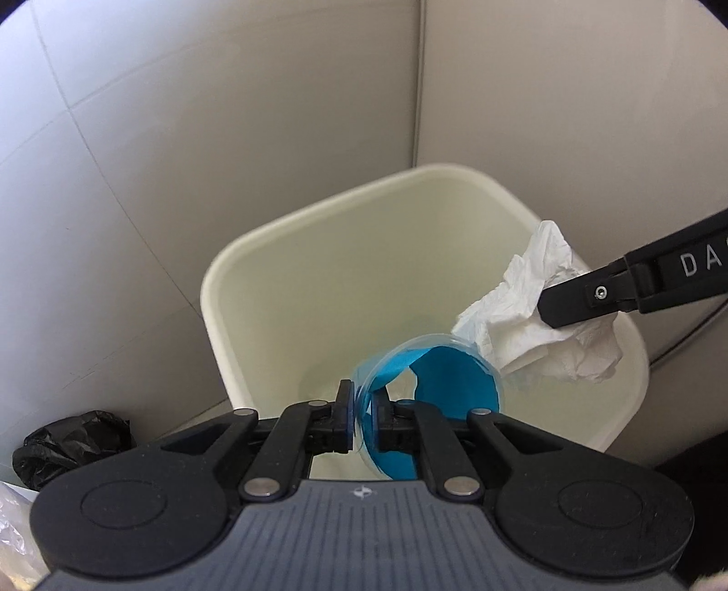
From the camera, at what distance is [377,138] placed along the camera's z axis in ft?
1.330

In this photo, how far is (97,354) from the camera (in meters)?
0.368

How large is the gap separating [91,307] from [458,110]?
504 millimetres

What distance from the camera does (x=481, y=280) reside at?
11.16 inches

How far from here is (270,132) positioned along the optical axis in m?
0.319

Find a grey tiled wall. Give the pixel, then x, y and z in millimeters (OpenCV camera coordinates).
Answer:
[136,159], at (-221, -141, 247)

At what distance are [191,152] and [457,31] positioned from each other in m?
0.300

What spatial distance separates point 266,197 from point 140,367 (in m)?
0.336

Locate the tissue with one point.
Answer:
[536, 318]

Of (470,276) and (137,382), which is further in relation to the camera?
(137,382)

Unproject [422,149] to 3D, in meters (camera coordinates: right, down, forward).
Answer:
(0.080, -0.212, 0.416)

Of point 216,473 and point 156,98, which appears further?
point 156,98

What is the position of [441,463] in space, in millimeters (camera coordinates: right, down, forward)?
(17, 35, 66)

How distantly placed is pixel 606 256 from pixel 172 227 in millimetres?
457

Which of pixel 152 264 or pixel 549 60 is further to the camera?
pixel 152 264

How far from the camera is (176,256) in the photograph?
0.359 m

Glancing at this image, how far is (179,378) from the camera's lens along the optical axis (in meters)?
0.509

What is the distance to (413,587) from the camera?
0.034 meters

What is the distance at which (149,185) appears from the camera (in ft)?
0.904

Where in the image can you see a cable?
[686,337]

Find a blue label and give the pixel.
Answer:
[447, 387]

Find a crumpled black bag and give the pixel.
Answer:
(68, 441)

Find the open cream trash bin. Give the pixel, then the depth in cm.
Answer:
[255, 255], 24.4 cm
